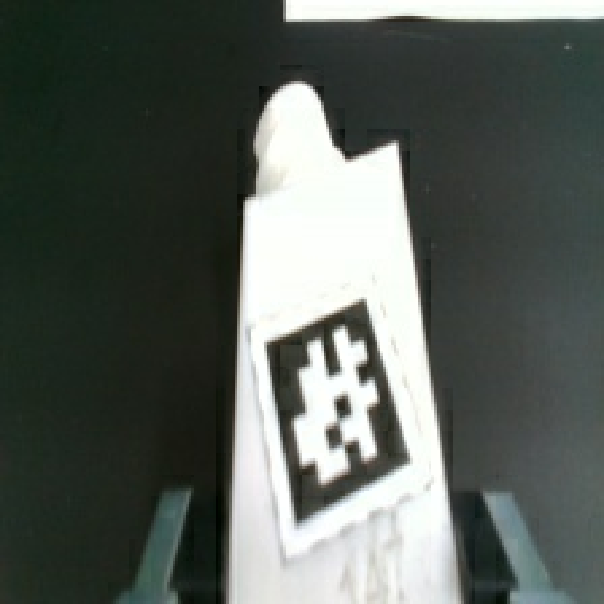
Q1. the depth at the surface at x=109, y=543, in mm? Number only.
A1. 100

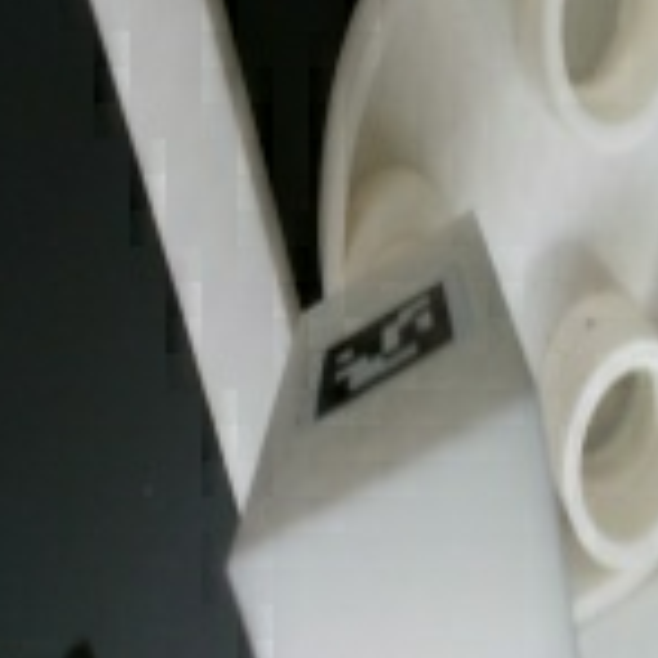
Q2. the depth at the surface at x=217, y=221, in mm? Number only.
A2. 146

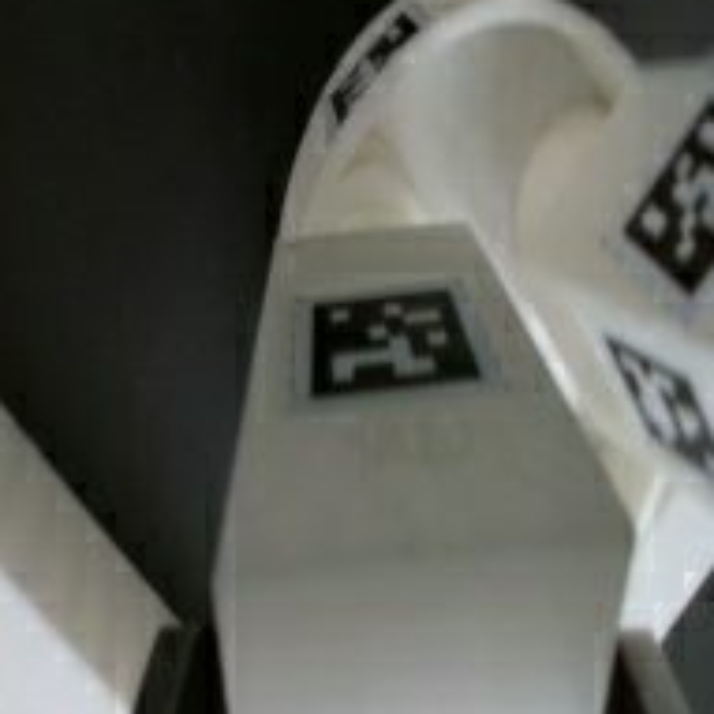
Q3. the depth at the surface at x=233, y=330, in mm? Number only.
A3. 157

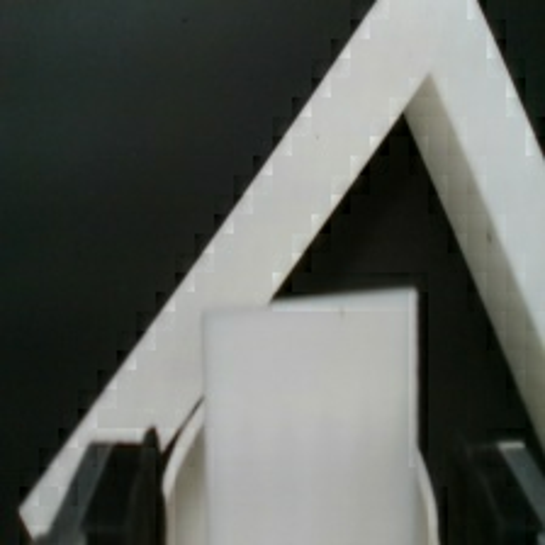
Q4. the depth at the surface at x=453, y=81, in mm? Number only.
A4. 124

